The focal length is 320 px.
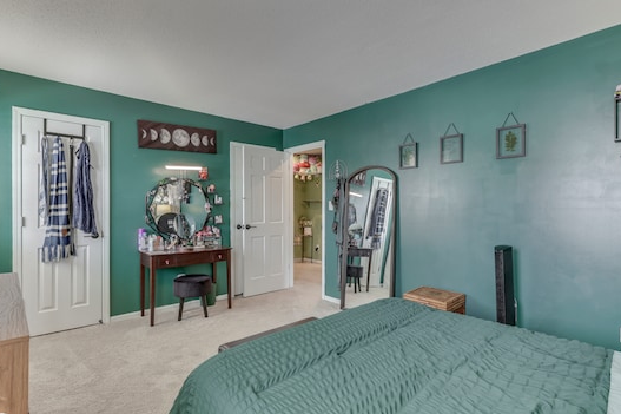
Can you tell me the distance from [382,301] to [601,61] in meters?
2.27

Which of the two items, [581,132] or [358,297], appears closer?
[581,132]

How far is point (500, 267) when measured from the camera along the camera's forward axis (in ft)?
7.97

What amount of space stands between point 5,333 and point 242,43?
2189 mm

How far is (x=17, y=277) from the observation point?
1.99m

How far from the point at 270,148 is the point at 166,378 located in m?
3.36

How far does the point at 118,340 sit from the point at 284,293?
7.34ft

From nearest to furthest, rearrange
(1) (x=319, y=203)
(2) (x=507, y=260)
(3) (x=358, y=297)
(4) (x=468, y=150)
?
(2) (x=507, y=260) → (4) (x=468, y=150) → (3) (x=358, y=297) → (1) (x=319, y=203)

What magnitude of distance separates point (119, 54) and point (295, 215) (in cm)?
513

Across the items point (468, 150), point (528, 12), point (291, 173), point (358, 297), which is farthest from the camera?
point (291, 173)

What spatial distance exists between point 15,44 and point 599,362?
406cm

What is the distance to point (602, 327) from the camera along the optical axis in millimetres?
2206

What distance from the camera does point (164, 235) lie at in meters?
3.83

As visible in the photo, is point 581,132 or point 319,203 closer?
point 581,132

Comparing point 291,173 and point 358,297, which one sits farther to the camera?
point 291,173

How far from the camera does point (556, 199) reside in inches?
95.1

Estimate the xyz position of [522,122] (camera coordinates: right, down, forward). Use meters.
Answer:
(1.74, -0.69, 2.61)

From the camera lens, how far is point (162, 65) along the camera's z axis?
2.80 m

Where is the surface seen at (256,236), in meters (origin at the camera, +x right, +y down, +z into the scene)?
(-0.79, 0.44, 4.65)

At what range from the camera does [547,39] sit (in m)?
2.36

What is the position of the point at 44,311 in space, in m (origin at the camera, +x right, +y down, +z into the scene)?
(-2.62, 1.04, 3.13)

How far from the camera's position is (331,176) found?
424 centimetres

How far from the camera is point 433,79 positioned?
3108mm
